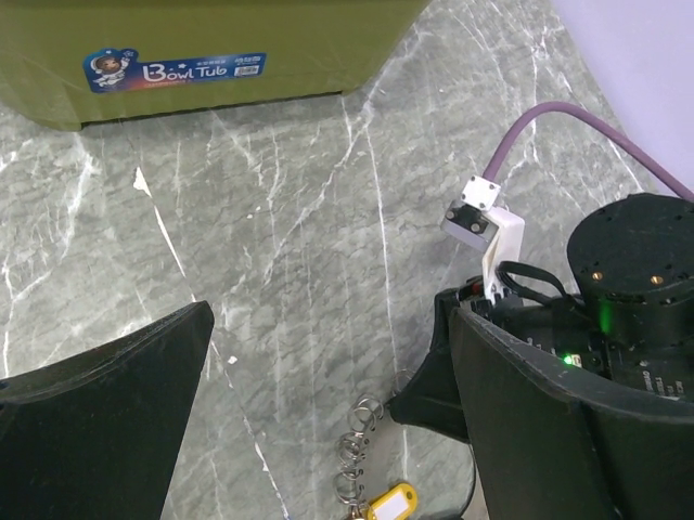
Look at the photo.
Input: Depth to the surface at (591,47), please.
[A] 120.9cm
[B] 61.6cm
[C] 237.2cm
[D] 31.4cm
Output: B
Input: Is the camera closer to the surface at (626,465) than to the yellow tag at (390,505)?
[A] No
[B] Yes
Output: B
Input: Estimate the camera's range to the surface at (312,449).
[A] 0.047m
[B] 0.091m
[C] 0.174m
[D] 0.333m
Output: D
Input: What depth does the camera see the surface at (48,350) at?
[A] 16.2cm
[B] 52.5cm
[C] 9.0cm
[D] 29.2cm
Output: D
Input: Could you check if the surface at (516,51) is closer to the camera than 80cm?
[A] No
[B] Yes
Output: B
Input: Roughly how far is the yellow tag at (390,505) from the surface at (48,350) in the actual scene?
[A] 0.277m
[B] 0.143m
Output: A
